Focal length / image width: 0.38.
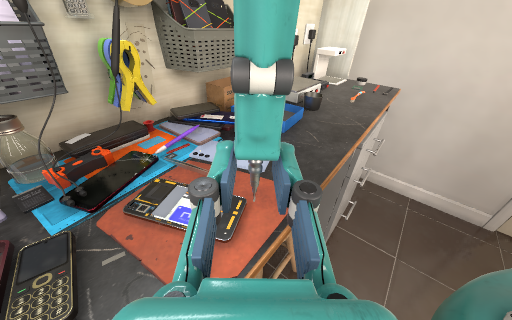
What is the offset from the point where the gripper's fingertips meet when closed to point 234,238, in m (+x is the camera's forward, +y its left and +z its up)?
(0.130, 0.027, -0.096)

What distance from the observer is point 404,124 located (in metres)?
1.306

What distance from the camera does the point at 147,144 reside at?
17.51 inches

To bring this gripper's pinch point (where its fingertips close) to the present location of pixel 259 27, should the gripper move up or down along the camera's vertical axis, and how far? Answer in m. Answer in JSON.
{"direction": "up", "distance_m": 0.053}

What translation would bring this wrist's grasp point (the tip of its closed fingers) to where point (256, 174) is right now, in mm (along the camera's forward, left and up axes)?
(3, -1, -4)

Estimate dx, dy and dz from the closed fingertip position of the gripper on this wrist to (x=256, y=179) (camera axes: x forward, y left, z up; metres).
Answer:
(0.006, -0.001, -0.008)

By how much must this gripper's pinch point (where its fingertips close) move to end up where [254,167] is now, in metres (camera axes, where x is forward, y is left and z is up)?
(0.000, 0.000, 0.001)

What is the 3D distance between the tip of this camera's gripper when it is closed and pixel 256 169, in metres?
0.001

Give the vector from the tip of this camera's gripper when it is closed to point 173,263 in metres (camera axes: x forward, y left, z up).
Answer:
(0.100, 0.094, -0.113)

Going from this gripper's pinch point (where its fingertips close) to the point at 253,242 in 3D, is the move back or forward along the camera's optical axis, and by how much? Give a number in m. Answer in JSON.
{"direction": "forward", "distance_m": 0.127}

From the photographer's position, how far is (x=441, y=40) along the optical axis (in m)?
1.053

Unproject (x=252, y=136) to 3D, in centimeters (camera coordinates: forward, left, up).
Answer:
(10.6, 0.2, 1.2)

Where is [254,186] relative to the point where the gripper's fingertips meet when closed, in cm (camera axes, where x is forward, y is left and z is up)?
(1.1, 0.0, -1.3)

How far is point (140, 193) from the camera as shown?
31.4 centimetres

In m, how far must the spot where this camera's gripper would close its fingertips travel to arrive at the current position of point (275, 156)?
0.026

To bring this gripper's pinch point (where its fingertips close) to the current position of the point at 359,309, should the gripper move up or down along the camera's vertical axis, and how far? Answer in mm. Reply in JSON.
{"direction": "down", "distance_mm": 30}

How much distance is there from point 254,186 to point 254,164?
0.068 feet

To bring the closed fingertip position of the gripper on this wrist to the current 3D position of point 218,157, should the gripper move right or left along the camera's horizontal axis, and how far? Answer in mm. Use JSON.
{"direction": "left", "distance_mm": 22}
